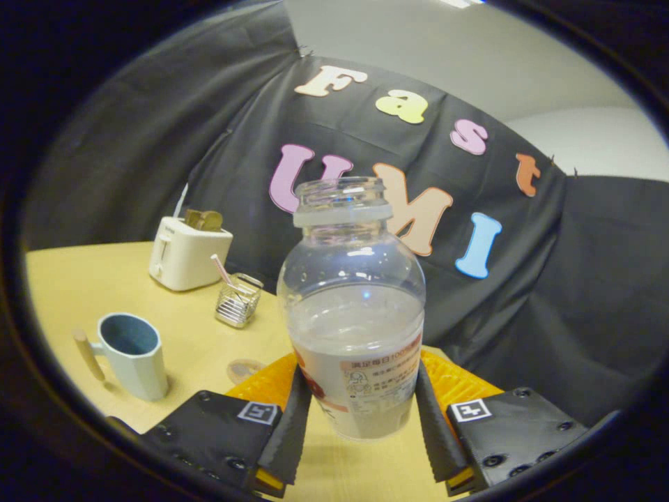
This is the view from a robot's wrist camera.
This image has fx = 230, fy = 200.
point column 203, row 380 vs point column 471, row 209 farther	Point column 471, row 209
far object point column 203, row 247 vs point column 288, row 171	Point column 288, row 171
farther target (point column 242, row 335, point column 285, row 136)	Point column 285, row 136
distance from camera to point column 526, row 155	80.3 cm
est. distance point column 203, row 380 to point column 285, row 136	97.4 cm
